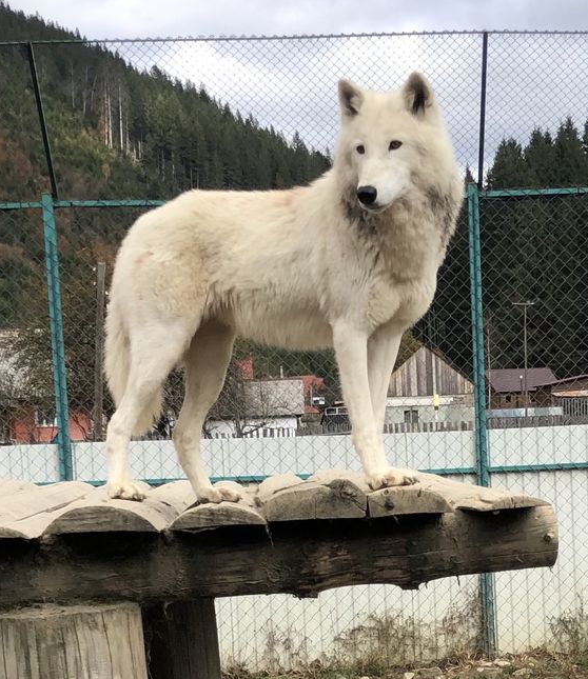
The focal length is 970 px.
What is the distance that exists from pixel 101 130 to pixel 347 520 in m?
4.11

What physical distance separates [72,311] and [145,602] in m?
3.70

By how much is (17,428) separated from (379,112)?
12.2 feet

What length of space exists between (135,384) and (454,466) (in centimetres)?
299

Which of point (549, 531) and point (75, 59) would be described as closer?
point (549, 531)

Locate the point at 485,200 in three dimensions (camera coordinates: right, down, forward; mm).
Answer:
(1227, -892, 6187)

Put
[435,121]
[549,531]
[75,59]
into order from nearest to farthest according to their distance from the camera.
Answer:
[549,531] < [435,121] < [75,59]

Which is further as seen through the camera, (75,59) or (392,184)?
(75,59)

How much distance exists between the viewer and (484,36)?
5.90 meters

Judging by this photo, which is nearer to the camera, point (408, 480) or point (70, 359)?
point (408, 480)

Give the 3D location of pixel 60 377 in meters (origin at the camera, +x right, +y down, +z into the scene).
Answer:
(-1.41, 0.23, 5.84)

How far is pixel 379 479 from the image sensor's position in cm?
302

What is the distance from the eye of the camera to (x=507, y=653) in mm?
6059

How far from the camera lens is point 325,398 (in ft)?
20.5

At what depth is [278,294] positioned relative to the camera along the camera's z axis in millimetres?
3676

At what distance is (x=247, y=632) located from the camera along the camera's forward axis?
6042 mm

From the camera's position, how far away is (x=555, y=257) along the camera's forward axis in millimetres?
6461

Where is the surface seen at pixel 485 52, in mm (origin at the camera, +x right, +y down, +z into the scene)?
(1173, -1764, 5917)

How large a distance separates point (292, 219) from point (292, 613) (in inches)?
125

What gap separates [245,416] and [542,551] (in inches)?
137

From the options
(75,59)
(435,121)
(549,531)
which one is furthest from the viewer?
(75,59)

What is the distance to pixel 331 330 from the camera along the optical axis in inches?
148

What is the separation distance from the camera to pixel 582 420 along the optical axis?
622 cm
